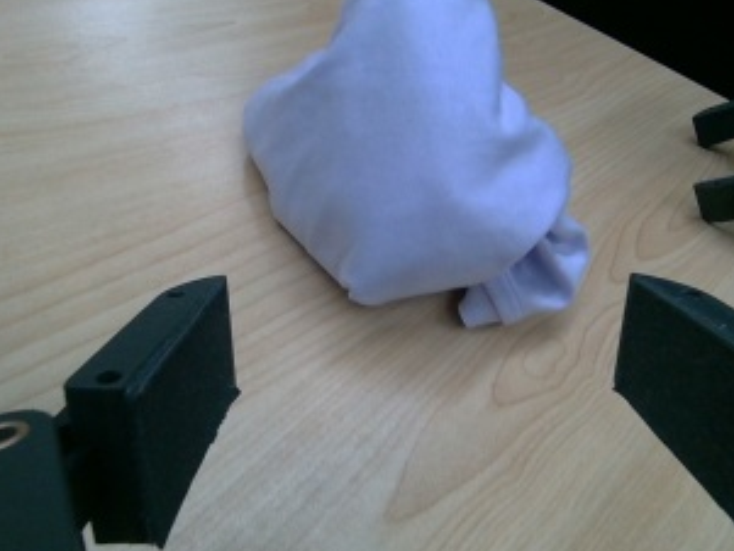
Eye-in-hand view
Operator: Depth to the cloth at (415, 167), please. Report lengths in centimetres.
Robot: 16.2 centimetres
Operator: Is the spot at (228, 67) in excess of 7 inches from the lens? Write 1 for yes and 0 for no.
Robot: 1
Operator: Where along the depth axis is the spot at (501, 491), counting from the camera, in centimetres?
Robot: 16.0 centimetres
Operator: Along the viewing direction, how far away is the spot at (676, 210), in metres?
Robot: 0.292 metres
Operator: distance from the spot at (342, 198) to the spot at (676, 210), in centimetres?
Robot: 21.6 centimetres
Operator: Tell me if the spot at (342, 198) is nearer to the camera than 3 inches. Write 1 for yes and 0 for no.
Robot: 0
